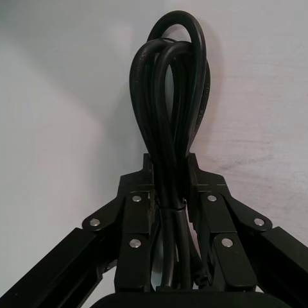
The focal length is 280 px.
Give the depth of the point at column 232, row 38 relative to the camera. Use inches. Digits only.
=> 5.6
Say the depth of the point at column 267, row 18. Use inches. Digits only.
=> 5.3
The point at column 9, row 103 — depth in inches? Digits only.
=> 7.9
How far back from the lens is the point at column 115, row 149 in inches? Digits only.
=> 7.1
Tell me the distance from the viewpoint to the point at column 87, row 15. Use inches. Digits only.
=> 6.5
